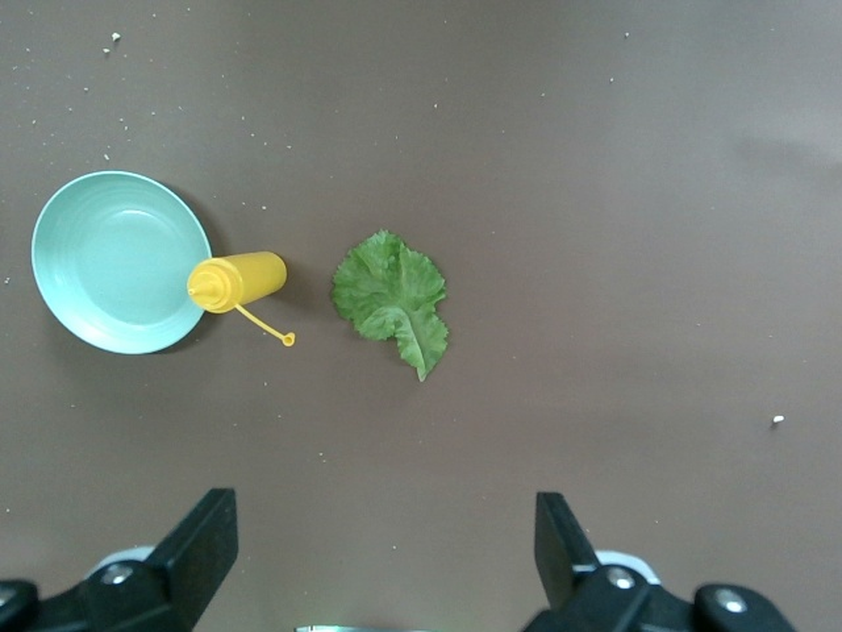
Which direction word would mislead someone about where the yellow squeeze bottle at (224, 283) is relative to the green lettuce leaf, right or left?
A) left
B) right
B) right
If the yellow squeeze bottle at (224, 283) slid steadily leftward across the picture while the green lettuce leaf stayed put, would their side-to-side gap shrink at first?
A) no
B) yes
A) no
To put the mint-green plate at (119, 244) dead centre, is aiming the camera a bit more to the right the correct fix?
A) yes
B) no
B) no
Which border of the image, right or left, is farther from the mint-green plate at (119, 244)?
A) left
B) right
B) right
